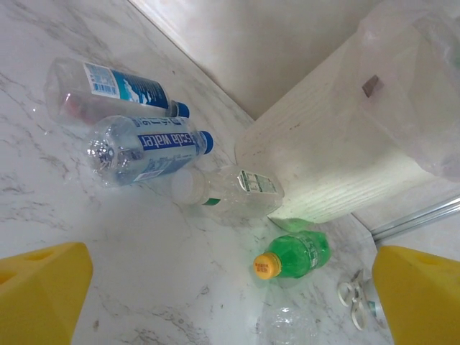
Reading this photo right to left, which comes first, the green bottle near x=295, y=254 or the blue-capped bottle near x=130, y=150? The green bottle.
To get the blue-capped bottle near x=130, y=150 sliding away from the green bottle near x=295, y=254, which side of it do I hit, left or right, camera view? Right.
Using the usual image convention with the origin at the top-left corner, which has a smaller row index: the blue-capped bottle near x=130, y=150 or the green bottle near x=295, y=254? The blue-capped bottle.
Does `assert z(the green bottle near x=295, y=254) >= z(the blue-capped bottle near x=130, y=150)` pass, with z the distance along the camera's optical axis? Yes.
